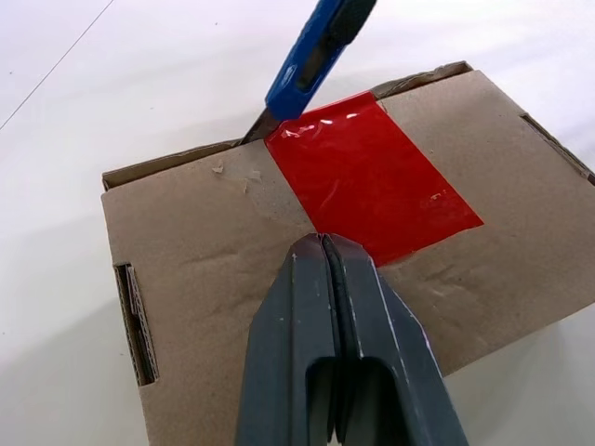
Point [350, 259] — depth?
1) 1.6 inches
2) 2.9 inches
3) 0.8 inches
2

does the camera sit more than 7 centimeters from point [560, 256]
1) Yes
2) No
1

